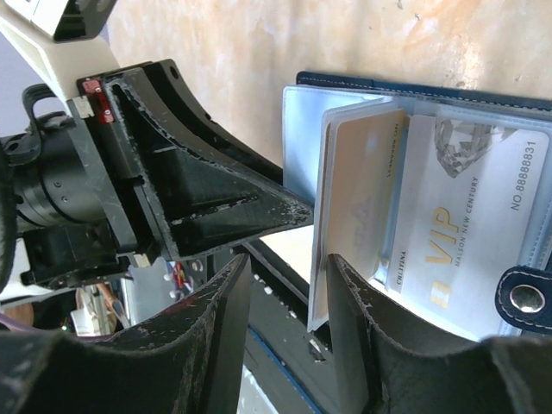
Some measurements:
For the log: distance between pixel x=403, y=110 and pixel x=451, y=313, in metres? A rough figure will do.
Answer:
0.09 metres
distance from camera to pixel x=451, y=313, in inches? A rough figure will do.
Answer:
Estimated at 6 inches.
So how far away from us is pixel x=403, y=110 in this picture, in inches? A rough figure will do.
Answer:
6 inches.
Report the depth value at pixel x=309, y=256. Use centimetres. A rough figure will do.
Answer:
Somewhere near 26 centimetres.
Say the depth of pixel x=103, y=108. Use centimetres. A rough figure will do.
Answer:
That's 18 centimetres.
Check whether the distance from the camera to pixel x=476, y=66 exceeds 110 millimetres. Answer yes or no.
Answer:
Yes
